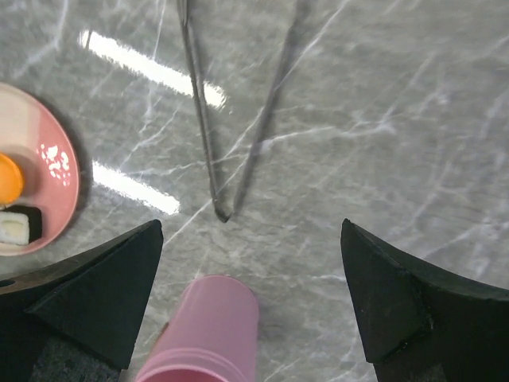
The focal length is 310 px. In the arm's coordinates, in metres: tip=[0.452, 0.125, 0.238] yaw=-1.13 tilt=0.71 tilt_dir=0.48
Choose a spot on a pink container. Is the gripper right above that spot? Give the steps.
Pink container: pixel (207, 344)
Spot straight below the gripper: (264, 172)
Offset right in the picture ≈ -0.046 m
Offset up in the picture ≈ -0.132 m
Picture right, in the arm's axes = (cos(yaw), sin(yaw)) = (cos(-1.13), sin(-1.13)) = (0.427, -0.904)
Picture up, in the arm's axes = (-sin(yaw), cos(yaw)) = (0.904, 0.427)
Move = offset right × picture right + offset up × picture up = -0.046 × (0.427, -0.904) + (-0.132) × (0.904, 0.427) = (-0.139, -0.015) m
Goal = tip + move = (0.452, 0.125) + (-0.139, -0.015) = (0.313, 0.110) m
Length of the move = √((-0.139)² + (-0.015)²) = 0.140 m
Lined up (within 0.02 m)? 0.140 ≥ 0.02, so no
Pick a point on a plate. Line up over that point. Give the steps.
Plate: pixel (34, 139)
Spot straight below the gripper: (264, 172)
Offset right in the picture ≈ -0.270 m
Offset up in the picture ≈ 0.041 m
Picture right, in the arm's axes = (cos(yaw), sin(yaw)) = (cos(-1.13), sin(-1.13)) = (0.427, -0.904)
Picture up, in the arm's axes = (-sin(yaw), cos(yaw)) = (0.904, 0.427)
Move = offset right × picture right + offset up × picture up = -0.270 × (0.427, -0.904) + 0.041 × (0.904, 0.427) = (-0.078, 0.262) m
Goal = tip + move = (0.452, 0.125) + (-0.078, 0.262) = (0.374, 0.387) m
Length of the move = √((-0.078)² + 0.262²) = 0.273 m
Lined up before the move (within 0.02 m)? 0.273 ≥ 0.02, so no
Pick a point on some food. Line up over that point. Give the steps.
Food: pixel (20, 220)
Spot straight below the gripper: (264, 172)
Offset right in the picture ≈ -0.284 m
Offset up in the picture ≈ -0.051 m
Picture right, in the arm's axes = (cos(yaw), sin(yaw)) = (cos(-1.13), sin(-1.13)) = (0.427, -0.904)
Picture up, in the arm's axes = (-sin(yaw), cos(yaw)) = (0.904, 0.427)
Move = offset right × picture right + offset up × picture up = -0.284 × (0.427, -0.904) + (-0.051) × (0.904, 0.427) = (-0.167, 0.235) m
Goal = tip + move = (0.452, 0.125) + (-0.167, 0.235) = (0.285, 0.360) m
Length of the move = √((-0.167)² + 0.235²) = 0.288 m
Lined up before the move (within 0.02 m)? 0.288 ≥ 0.02, so no
